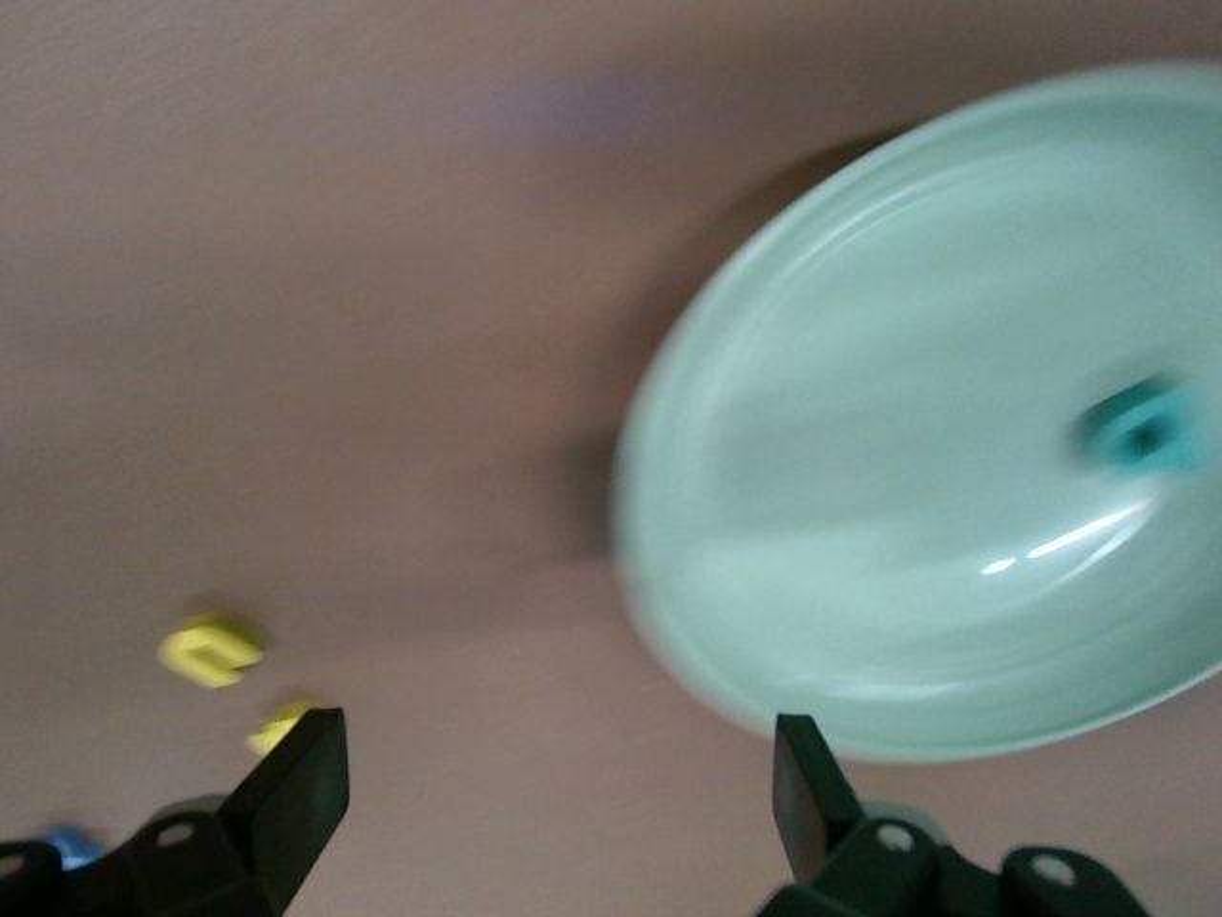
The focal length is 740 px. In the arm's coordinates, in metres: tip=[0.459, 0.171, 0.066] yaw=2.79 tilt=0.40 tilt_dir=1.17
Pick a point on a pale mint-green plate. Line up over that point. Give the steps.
Pale mint-green plate: pixel (917, 480)
Spot straight below the gripper: (581, 538)
Offset right in the image ≈ 0.096 m
Offset up in the image ≈ 0.025 m
Image right, in the arm's axes = (cos(yaw), sin(yaw)) = (cos(2.79), sin(2.79)) = (-0.939, 0.344)
Image up, in the arm's axes = (-sin(yaw), cos(yaw)) = (-0.344, -0.939)
Move = offset right × image right + offset up × image up = 0.096 × (-0.939, 0.344) + 0.025 × (-0.344, -0.939) = (-0.099, 0.010) m
Target = tip + move = (0.459, 0.171) + (-0.099, 0.010) = (0.360, 0.181) m
Length of the move = √((-0.099)² + 0.010²) = 0.100 m
Lined up to begin with (within 0.02 m)? 0.100 ≥ 0.02, so no
